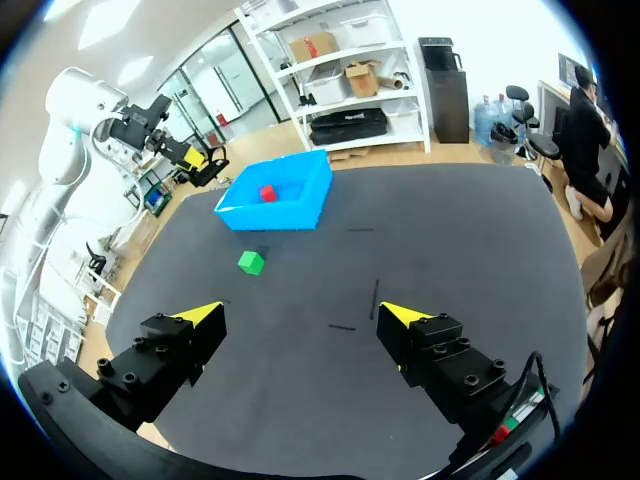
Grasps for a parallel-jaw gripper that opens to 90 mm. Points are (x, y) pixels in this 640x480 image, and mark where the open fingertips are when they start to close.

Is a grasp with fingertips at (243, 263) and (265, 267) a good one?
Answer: Yes

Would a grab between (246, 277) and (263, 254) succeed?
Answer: Yes

